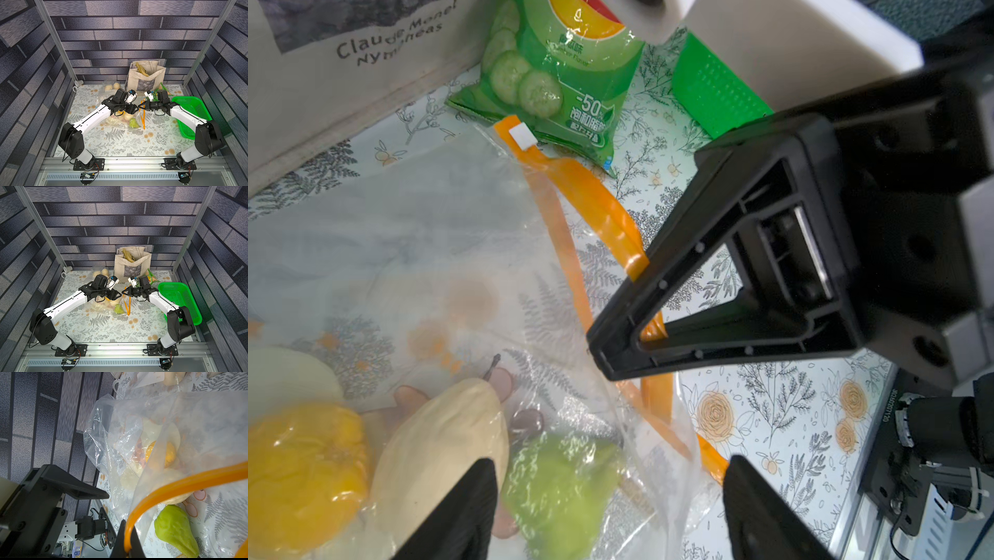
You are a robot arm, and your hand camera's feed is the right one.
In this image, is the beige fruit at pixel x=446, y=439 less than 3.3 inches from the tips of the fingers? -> no
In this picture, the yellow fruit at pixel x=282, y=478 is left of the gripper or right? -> left
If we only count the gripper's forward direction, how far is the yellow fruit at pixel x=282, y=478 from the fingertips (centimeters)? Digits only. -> 5.7
